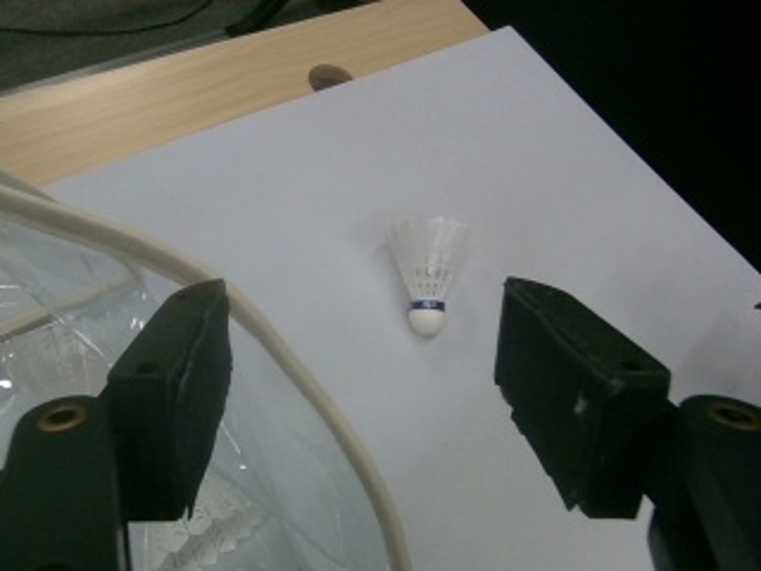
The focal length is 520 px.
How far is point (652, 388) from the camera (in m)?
0.067
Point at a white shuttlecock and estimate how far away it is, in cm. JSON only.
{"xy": [426, 241], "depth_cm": 36.3}
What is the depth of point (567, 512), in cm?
35.1
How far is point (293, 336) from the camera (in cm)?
35.5
